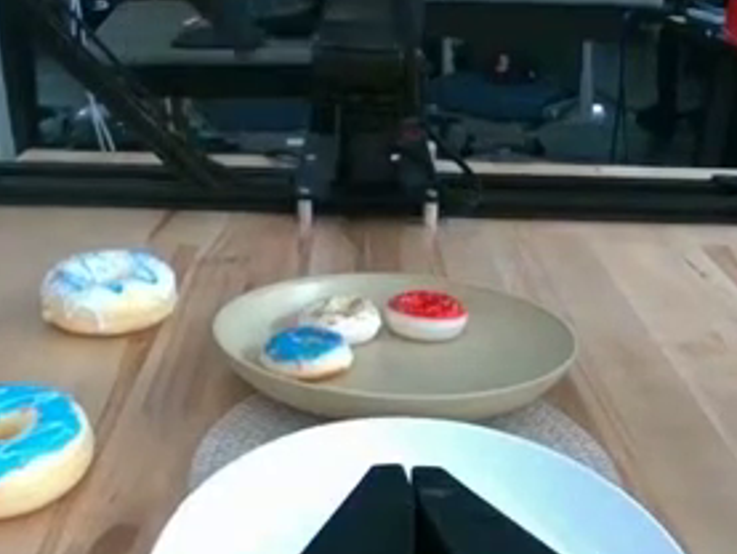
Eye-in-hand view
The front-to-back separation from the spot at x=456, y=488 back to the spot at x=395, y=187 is 65.5 cm.
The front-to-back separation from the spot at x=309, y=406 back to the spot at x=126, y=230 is 29.9 cm.
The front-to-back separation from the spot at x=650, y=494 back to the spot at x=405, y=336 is 11.9 cm.
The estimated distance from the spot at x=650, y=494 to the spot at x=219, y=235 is 41.8 cm.
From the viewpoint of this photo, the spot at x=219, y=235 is 70.3 cm away.
